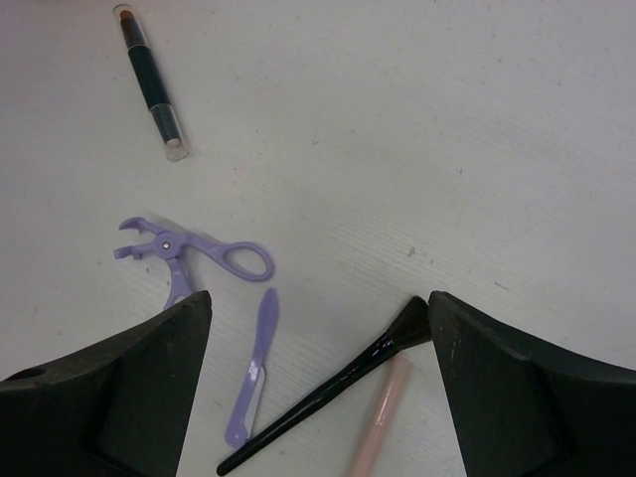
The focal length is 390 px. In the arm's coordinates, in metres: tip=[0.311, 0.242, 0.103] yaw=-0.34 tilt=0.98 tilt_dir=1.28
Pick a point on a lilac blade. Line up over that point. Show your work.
Lilac blade: at (253, 368)
Spot straight below the gripper: (333, 300)
Offset right in the image ≈ -0.052 m
Offset up in the image ≈ -0.044 m
Image right, in the arm's axes = (cos(yaw), sin(yaw)) = (cos(-0.34), sin(-0.34)) = (0.943, -0.333)
Image up, in the arm's axes = (-sin(yaw), cos(yaw)) = (0.333, 0.943)
Move = offset right × image right + offset up × image up = -0.052 × (0.943, -0.333) + (-0.044) × (0.333, 0.943) = (-0.064, -0.024) m
New position = tip + move = (0.311, 0.242) + (-0.064, -0.024) = (0.247, 0.218) m
Length of the move = √((-0.064)² + (-0.024)²) = 0.068 m
Lined up already (within 0.02 m)? 0.068 ≥ 0.02, so no
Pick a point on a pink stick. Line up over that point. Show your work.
Pink stick: at (378, 422)
Spot straight below the gripper: (333, 300)
Offset right in the image ≈ 0.028 m
Offset up in the image ≈ -0.078 m
Image right, in the arm's axes = (cos(yaw), sin(yaw)) = (cos(-0.34), sin(-0.34)) = (0.943, -0.333)
Image up, in the arm's axes = (-sin(yaw), cos(yaw)) = (0.333, 0.943)
Move = offset right × image right + offset up × image up = 0.028 × (0.943, -0.333) + (-0.078) × (0.333, 0.943) = (0.000, -0.083) m
New position = tip + move = (0.311, 0.242) + (0.000, -0.083) = (0.311, 0.159) m
Length of the move = √(0.000² + (-0.083)²) = 0.083 m
Lined up already (within 0.02 m)? 0.083 ≥ 0.02, so no
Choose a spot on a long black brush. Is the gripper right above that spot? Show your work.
Long black brush: at (328, 397)
Spot straight below the gripper: (333, 300)
Offset right in the image ≈ -0.004 m
Offset up in the image ≈ -0.062 m
Image right, in the arm's axes = (cos(yaw), sin(yaw)) = (cos(-0.34), sin(-0.34)) = (0.943, -0.333)
Image up, in the arm's axes = (-sin(yaw), cos(yaw)) = (0.333, 0.943)
Move = offset right × image right + offset up × image up = -0.004 × (0.943, -0.333) + (-0.062) × (0.333, 0.943) = (-0.024, -0.057) m
New position = tip + move = (0.311, 0.242) + (-0.024, -0.057) = (0.287, 0.185) m
Length of the move = √((-0.024)² + (-0.057)²) = 0.062 m
Lined up (within 0.02 m)? 0.062 ≥ 0.02, so no
